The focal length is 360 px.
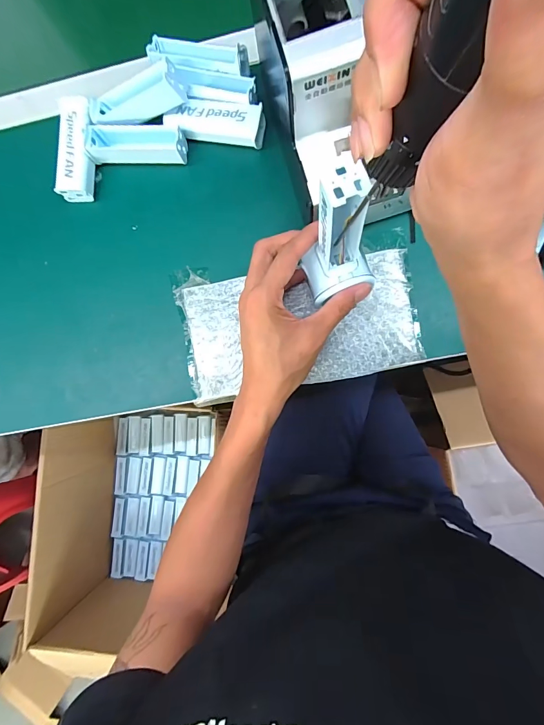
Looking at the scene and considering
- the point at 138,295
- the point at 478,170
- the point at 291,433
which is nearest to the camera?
the point at 478,170

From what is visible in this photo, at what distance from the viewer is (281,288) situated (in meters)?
0.29

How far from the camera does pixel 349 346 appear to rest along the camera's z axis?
13.96 inches

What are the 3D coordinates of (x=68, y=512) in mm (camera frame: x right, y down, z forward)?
(-454, 336, 800)

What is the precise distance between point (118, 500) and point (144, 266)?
2.659 feet

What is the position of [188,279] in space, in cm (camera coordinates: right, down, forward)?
(-8.9, -8.9, 38.1)

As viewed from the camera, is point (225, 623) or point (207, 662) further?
point (225, 623)

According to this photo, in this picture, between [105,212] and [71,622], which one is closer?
[105,212]

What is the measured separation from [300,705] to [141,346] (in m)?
0.32

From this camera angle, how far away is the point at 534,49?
0.211ft

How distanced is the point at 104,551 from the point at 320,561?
2.668ft

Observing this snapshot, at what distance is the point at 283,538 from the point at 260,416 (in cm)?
18.9

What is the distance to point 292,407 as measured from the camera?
0.46 metres

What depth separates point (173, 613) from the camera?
321 millimetres

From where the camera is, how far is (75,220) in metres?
0.40

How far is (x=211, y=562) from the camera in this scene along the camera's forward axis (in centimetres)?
34.2

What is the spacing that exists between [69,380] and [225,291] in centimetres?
19.7

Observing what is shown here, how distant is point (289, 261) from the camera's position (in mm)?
292

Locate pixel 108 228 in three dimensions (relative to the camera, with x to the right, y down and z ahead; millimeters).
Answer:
(-180, -148, 394)

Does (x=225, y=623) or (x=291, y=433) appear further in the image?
(x=291, y=433)

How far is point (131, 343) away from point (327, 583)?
0.975ft

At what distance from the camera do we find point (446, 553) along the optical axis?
32.2 centimetres

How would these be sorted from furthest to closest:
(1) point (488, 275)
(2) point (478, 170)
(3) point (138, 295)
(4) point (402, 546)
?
(3) point (138, 295)
(4) point (402, 546)
(1) point (488, 275)
(2) point (478, 170)
